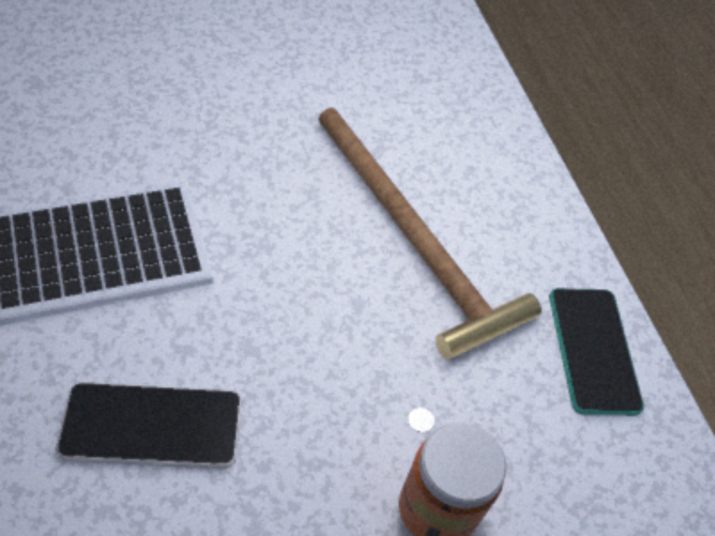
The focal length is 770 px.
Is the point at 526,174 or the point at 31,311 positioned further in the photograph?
the point at 526,174

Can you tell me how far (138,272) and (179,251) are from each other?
4.7 cm

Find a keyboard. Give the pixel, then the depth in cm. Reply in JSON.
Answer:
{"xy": [2, 268], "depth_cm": 73.5}

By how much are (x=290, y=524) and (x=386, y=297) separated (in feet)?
0.828

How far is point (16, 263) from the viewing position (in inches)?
29.29

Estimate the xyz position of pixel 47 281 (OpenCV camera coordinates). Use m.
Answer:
(-0.296, 0.013, 0.732)

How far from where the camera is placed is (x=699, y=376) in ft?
5.271

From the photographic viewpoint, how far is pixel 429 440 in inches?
22.68

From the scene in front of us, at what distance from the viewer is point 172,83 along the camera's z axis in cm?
94.0

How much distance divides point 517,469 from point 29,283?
48.6 cm

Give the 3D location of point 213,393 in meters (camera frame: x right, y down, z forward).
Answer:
(-0.130, 0.114, 0.688)

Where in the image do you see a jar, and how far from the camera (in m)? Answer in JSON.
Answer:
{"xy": [451, 485], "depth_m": 0.556}

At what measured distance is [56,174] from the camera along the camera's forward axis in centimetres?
83.5

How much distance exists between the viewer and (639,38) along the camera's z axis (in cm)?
229.0

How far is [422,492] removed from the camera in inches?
22.49

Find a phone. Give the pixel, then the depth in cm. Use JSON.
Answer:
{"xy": [596, 352], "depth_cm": 75.7}

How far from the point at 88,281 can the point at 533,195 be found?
492 millimetres

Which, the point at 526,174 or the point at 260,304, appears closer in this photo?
the point at 260,304

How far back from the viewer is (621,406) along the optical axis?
724 mm

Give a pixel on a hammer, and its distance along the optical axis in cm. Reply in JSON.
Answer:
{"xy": [431, 252], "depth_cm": 79.3}
